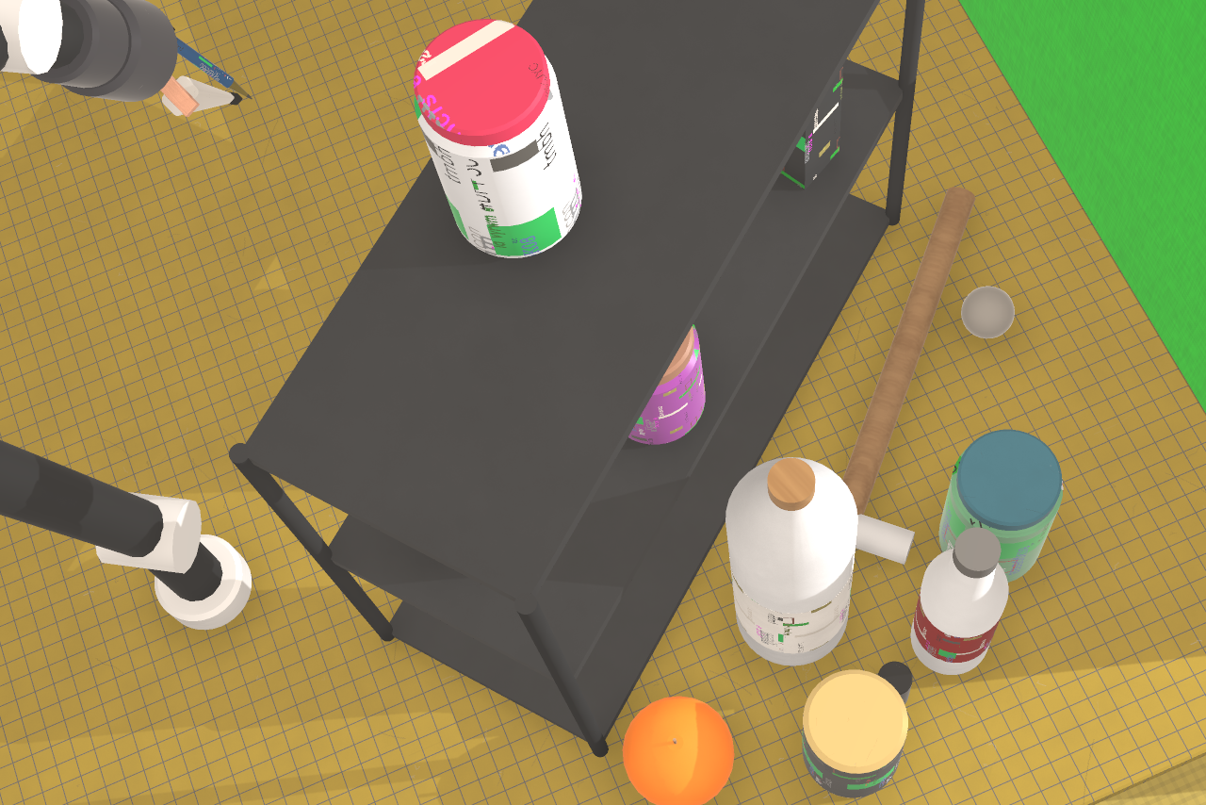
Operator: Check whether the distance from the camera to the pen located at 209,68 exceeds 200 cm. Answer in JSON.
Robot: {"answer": false}
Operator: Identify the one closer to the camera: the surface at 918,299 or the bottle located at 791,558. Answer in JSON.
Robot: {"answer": "bottle located at 791,558"}
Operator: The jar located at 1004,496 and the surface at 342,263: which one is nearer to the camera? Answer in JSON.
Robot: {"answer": "jar located at 1004,496"}
